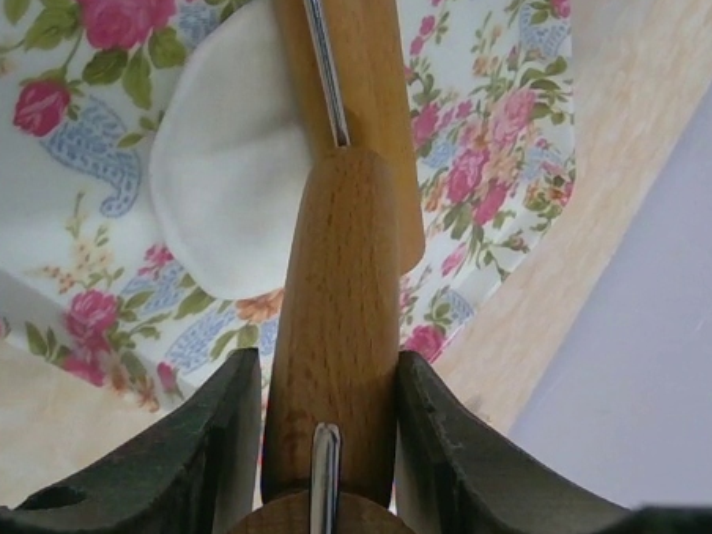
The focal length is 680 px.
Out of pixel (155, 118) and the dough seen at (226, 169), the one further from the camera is the dough seen at (226, 169).
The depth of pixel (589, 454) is 62 cm.
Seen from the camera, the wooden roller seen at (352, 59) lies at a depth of 17 cm.
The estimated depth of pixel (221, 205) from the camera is 21 cm.
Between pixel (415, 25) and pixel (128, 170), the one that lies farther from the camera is pixel (415, 25).
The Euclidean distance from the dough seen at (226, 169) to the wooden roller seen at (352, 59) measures 5 cm.
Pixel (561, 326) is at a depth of 59 cm.
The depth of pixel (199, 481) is 8 cm.
